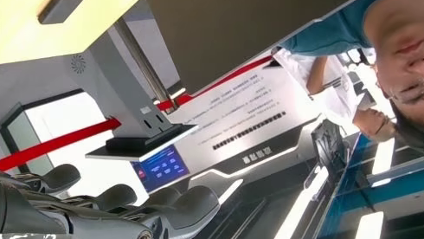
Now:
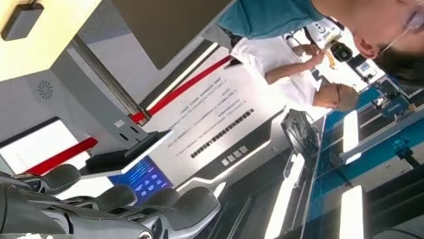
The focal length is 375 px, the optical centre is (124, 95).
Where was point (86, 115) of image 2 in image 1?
[113, 96]
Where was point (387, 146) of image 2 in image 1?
[421, 177]
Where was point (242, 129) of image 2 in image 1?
[270, 130]
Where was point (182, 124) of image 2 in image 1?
[209, 114]
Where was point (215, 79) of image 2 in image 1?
[251, 75]
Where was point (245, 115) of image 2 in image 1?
[275, 117]
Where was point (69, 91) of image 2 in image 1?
[101, 69]
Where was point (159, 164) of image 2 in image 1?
[180, 150]
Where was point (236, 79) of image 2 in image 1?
[273, 79]
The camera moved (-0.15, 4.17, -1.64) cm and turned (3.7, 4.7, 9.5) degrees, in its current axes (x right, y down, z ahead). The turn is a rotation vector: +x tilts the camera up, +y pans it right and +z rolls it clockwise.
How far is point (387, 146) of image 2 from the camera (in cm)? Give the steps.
Match in image 1: (421, 177)
Lens distortion: too large to triangulate
Estimated depth ≈ 366.3 cm
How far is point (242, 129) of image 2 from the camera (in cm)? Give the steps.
Match in image 1: (270, 130)
Lens distortion: small
With the camera's turn undone = (270, 130) rotated by (-3.7, -4.7, -9.5) degrees = (242, 132)
Parallax in y = 132 - 129 = 3 px, too small to triangulate
Estimated depth ≈ 632.2 cm
